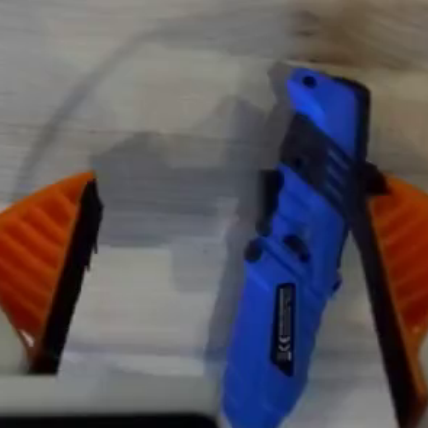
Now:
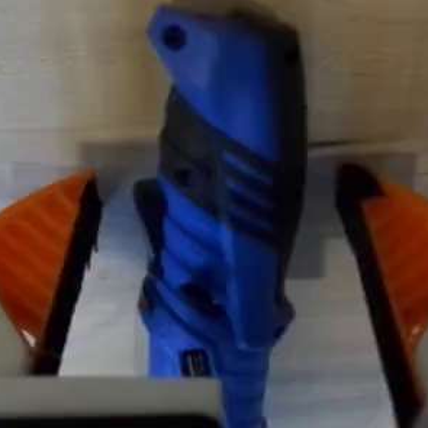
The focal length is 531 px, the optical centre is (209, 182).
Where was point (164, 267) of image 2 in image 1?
[273, 224]
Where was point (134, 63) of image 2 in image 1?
[262, 104]
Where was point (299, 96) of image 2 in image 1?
[371, 122]
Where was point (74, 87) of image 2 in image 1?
[223, 114]
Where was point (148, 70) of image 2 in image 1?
[270, 110]
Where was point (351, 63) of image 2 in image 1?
[387, 122]
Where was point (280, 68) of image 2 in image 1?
[367, 102]
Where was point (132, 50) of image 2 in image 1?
[263, 96]
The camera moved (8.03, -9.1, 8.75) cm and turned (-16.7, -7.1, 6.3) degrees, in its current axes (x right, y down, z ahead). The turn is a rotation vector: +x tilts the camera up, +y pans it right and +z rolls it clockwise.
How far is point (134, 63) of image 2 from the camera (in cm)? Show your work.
In image 1: (262, 104)
Lens distortion: small
With the camera's turn undone = (262, 104) rotated by (16.7, 7.1, -6.3) degrees = (319, -80)
Disparity in x = 319 − 134 = 185 px
Pixels from centre = 319 − 209 = 110 px
Depth = (focal length × move right − pixels from centre × move ahead) ÷ disparity = (531 × 8.03 − 110 × 8.75) ÷ 185 = (4263.93 − 962.5) ÷ 185 = 3301.43 ÷ 185 = 17.8 cm
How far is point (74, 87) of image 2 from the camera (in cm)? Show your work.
In image 1: (223, 114)
Lens distortion: small
With the camera's turn undone = (223, 114) rotated by (16.7, 7.1, -6.3) degrees = (276, -61)
Disparity in x = 276 − 74 = 202 px
Pixels from centre = 276 − 209 = 67 px
Depth = (focal length × move right − pixels from centre × move ahead) ÷ disparity = (531 × 8.03 − 67 × 8.75) ÷ 202 = (4263.93 − 586.25) ÷ 202 = 3677.68 ÷ 202 = 18.2 cm
